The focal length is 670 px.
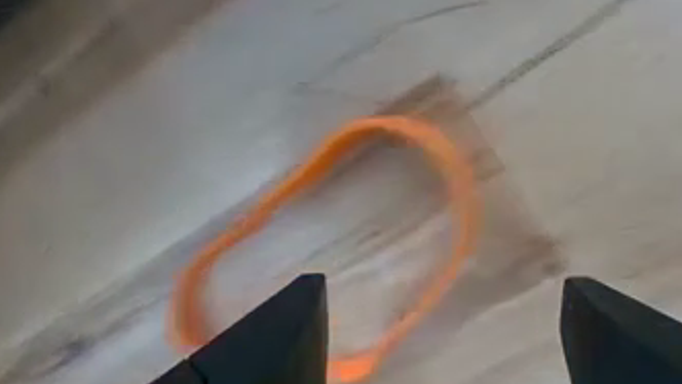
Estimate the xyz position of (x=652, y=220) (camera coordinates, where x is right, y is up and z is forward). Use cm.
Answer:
(5.5, -0.5, 11.5)

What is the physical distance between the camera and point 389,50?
0.119 metres

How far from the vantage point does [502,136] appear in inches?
4.63

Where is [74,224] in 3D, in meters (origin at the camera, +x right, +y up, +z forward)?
(-0.058, -0.007, 0.148)

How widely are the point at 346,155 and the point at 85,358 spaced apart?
8.3 cm

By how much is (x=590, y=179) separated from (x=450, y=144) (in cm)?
2.5

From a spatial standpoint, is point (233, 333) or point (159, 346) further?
point (159, 346)

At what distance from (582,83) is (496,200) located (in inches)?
1.01

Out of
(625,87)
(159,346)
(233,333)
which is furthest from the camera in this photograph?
(159,346)

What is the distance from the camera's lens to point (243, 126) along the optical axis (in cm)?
13.1

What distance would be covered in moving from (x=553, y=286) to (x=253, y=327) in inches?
2.53

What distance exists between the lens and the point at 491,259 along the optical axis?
0.125 metres

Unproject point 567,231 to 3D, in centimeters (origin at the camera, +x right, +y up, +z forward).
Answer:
(4.2, -0.7, 11.9)

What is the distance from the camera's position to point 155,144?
0.137m

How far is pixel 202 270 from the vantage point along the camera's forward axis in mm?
143

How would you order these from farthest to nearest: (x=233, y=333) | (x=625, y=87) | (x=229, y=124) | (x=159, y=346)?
(x=159, y=346) → (x=229, y=124) → (x=625, y=87) → (x=233, y=333)

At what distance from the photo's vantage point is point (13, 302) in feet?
0.524

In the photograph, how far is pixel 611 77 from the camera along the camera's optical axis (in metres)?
0.110

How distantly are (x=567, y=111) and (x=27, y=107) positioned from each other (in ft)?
0.357

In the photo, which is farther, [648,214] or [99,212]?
[99,212]

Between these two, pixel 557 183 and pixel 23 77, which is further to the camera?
pixel 23 77

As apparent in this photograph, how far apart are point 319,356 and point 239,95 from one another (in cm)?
5.5

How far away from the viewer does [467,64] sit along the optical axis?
0.379 ft
